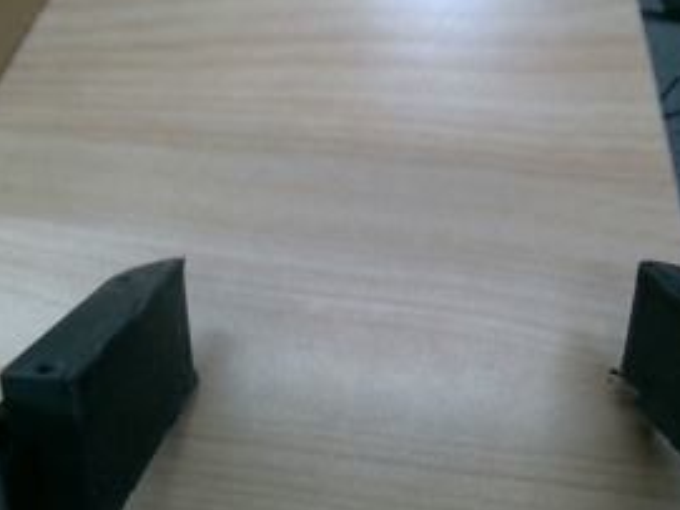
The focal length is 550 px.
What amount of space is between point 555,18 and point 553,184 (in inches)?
2.29

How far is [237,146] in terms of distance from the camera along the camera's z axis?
5.08 inches

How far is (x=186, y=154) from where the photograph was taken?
12.8cm

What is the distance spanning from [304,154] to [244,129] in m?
0.017

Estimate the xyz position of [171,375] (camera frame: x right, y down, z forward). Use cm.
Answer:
(-2.4, 1.7, 8.0)

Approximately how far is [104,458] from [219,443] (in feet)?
0.116

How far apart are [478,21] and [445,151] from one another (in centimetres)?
4.8

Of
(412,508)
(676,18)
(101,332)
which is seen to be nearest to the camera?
(101,332)

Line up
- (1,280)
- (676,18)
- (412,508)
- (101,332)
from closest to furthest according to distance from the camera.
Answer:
(101,332), (412,508), (1,280), (676,18)

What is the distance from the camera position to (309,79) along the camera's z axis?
5.49 inches

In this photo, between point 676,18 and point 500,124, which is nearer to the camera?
point 500,124

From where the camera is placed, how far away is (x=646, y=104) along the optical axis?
0.133 metres

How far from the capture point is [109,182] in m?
0.125

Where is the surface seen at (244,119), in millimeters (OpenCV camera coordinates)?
(-23, -33, 133)

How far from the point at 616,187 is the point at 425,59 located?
58 mm

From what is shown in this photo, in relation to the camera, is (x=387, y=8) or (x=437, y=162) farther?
(x=387, y=8)

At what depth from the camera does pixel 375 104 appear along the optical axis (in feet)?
0.442

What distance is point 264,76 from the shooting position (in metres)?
0.140

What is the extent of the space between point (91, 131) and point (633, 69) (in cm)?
13.8

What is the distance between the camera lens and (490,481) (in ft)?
0.303

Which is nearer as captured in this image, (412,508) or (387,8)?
(412,508)

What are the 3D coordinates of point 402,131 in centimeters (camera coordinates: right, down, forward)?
(1.5, -3.0, 13.0)

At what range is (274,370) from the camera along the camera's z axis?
103 millimetres
